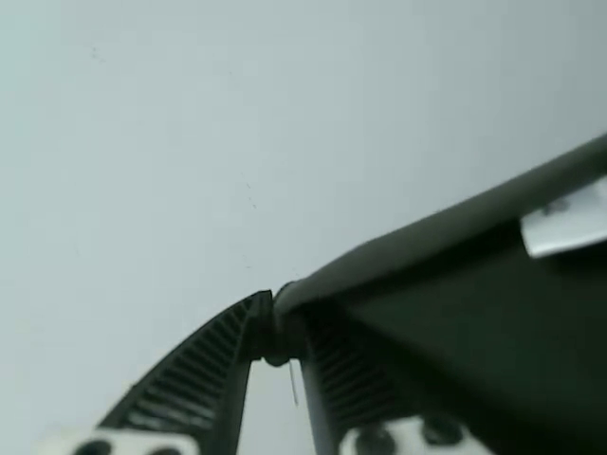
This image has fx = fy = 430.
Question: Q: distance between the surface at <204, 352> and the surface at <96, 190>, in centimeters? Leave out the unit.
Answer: 19.6

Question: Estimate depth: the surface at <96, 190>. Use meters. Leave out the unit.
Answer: 0.261

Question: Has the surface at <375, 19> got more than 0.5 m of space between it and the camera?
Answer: no

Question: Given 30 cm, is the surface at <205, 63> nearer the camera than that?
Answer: yes

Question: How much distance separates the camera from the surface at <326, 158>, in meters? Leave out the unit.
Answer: 0.274

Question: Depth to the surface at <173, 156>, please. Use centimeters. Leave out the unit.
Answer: 26.2

